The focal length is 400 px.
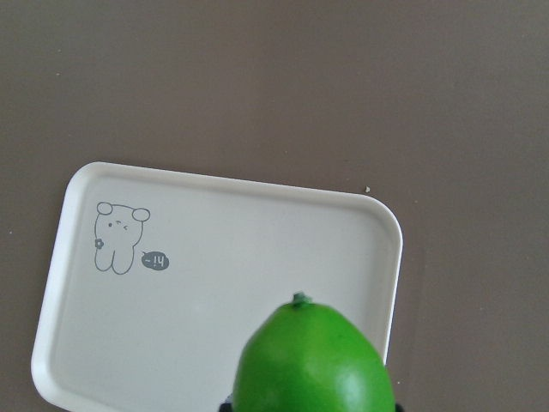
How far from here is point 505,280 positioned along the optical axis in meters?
0.268

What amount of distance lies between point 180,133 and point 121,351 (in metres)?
0.201

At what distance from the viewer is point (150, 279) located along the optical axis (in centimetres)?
34.9

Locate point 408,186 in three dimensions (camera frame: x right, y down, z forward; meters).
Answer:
(0.099, -0.013, 0.295)

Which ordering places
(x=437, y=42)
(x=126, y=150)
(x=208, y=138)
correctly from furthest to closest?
(x=126, y=150), (x=208, y=138), (x=437, y=42)

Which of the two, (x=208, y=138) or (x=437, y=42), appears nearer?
(x=437, y=42)

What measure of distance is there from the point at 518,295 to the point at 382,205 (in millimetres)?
107

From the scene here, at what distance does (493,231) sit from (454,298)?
5.4 centimetres

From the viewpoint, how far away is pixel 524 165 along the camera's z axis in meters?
0.273

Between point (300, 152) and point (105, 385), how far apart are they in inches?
10.46

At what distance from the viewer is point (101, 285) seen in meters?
0.364

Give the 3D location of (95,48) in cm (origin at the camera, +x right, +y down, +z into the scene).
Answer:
(-18.3, -15.9, 40.4)

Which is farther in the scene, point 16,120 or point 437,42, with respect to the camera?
point 16,120

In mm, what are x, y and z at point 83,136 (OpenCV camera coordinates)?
(-191, -67, 394)

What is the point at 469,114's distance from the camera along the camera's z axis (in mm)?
288

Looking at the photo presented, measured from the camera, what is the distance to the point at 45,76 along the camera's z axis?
1.378 ft

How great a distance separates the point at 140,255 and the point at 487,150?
0.965 feet

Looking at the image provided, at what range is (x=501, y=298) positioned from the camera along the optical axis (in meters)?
0.267

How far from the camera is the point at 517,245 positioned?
268 millimetres

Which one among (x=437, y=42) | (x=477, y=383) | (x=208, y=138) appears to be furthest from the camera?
(x=208, y=138)

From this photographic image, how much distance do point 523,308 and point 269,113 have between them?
235 millimetres

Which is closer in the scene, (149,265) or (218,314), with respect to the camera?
(218,314)

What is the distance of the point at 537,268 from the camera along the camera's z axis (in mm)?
263
